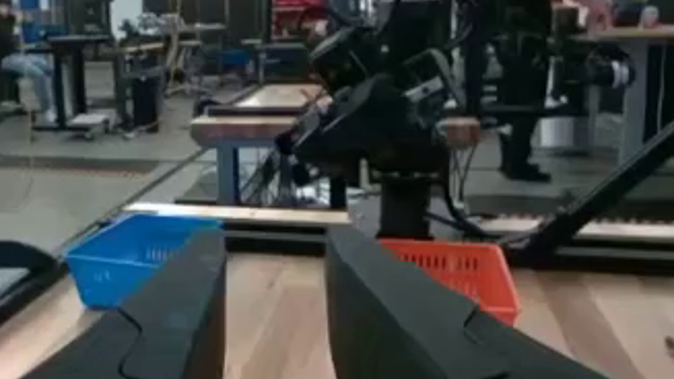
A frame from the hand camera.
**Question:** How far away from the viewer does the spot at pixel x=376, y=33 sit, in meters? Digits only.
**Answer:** 0.632

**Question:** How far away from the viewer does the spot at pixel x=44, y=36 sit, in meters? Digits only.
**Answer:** 5.303

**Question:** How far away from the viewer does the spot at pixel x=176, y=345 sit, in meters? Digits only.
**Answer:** 0.065

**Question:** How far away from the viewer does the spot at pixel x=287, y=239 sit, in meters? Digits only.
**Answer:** 0.800

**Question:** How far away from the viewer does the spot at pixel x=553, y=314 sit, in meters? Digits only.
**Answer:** 0.666

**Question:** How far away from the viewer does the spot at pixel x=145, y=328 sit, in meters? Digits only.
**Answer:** 0.068

